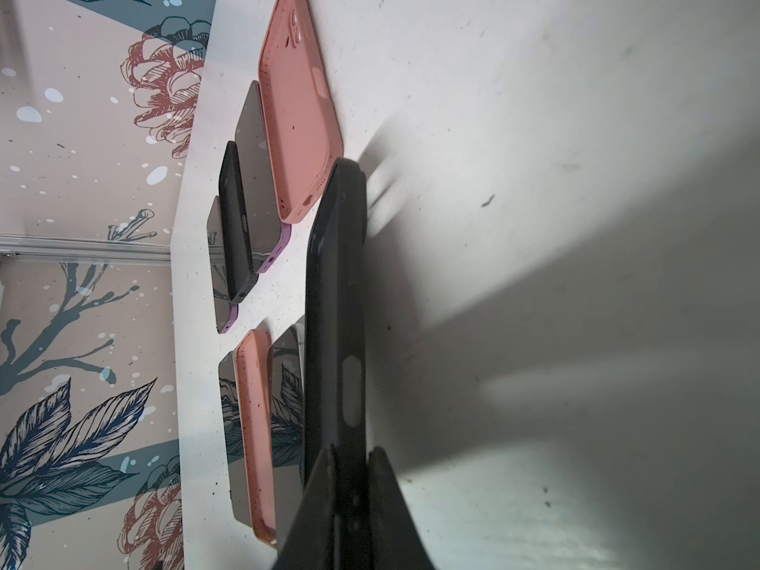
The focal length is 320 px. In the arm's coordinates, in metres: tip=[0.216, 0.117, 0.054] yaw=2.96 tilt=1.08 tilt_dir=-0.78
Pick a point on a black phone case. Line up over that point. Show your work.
Black phone case: at (244, 271)
Where the gripper would land: (450, 428)
Gap right in the picture ≈ -0.226 m
Gap up in the picture ≈ 0.069 m
Picture right, in the arm's axes = (cos(yaw), sin(yaw)) = (cos(2.96), sin(2.96)) = (-0.984, 0.181)
Picture up, in the arm's axes = (-sin(yaw), cos(yaw)) = (-0.181, -0.984)
Move = gap right × picture right + gap up × picture up = -0.226 × (-0.984, 0.181) + 0.069 × (-0.181, -0.984) = (0.210, -0.109) m
Target = tip + move = (0.216, 0.117) + (0.210, -0.109) = (0.426, 0.008) m
Distance to move = √(0.210² + (-0.109)²) = 0.237 m
Lined up to begin with (within 0.02 m)? 0.237 ≥ 0.02, so no
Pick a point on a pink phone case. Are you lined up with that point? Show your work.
Pink phone case: at (254, 390)
Where the gripper would land: (450, 428)
Gap right in the picture ≈ -0.214 m
Gap up in the picture ≈ -0.032 m (measured parallel to the ground, though from here the point appears above the landing spot)
Picture right, in the arm's axes = (cos(yaw), sin(yaw)) = (cos(2.96), sin(2.96)) = (-0.984, 0.181)
Picture up, in the arm's axes = (-sin(yaw), cos(yaw)) = (-0.181, -0.984)
Move = gap right × picture right + gap up × picture up = -0.214 × (-0.984, 0.181) + (-0.032) × (-0.181, -0.984) = (0.216, -0.007) m
Target = tip + move = (0.216, 0.117) + (0.216, -0.007) = (0.432, 0.110) m
Distance to move = √(0.216² + (-0.007)²) = 0.216 m
Lined up (within 0.02 m)? 0.216 ≥ 0.02, so no
